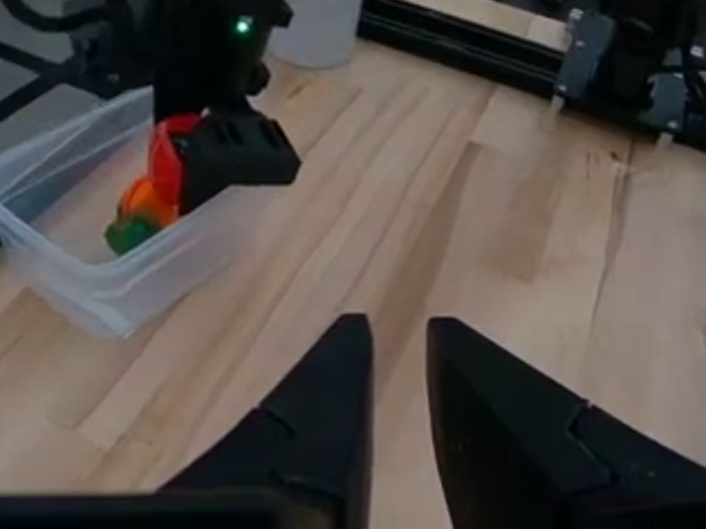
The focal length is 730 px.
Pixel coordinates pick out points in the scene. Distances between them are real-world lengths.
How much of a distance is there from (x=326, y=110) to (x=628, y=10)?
28.0cm

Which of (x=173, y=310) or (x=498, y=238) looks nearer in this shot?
(x=173, y=310)

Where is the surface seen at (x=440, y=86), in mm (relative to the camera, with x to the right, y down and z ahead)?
(87, -178, 720)

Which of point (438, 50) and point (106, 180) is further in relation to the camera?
point (438, 50)

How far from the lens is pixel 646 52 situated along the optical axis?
66.9 centimetres

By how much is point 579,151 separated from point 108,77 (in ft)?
1.479

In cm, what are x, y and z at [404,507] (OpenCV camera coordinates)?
(2.8, 13.2, 40.3)

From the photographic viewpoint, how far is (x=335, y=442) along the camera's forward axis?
0.069 m

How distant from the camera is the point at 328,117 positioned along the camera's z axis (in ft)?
2.147

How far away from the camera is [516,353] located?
0.493 metres

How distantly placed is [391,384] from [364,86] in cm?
34.6

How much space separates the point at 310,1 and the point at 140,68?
0.320m

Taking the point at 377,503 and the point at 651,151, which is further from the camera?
the point at 651,151

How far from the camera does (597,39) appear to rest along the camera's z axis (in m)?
0.708

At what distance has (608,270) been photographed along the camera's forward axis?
566 mm

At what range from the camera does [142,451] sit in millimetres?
403

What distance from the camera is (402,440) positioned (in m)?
0.433
